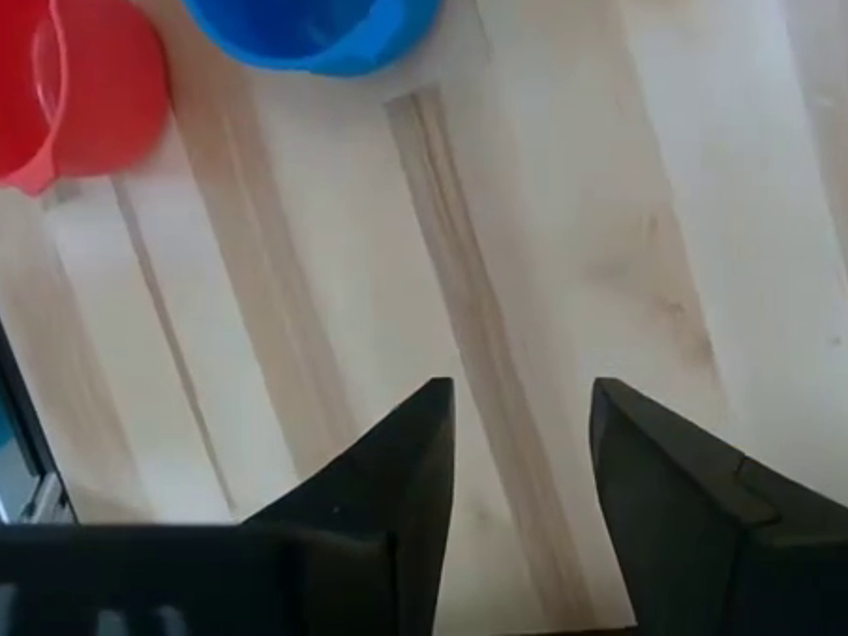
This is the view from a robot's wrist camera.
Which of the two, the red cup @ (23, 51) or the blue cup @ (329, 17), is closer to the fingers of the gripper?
blue cup
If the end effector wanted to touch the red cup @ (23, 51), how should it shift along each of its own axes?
7.4 inches to the left; 2.5 inches up; 6.5 inches forward
